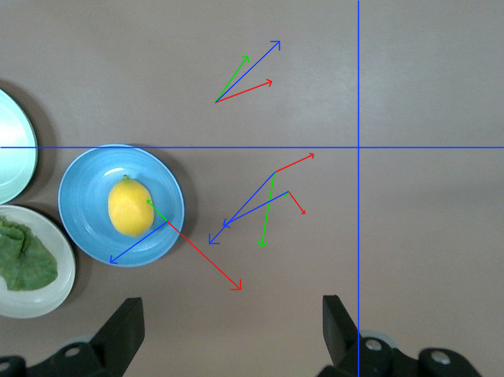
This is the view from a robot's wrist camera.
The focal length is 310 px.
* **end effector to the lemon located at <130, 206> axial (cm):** 26.1
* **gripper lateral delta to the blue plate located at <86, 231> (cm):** 24.9 left
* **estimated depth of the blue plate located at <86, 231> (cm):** 47.7
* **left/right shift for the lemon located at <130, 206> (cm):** 15.7 left
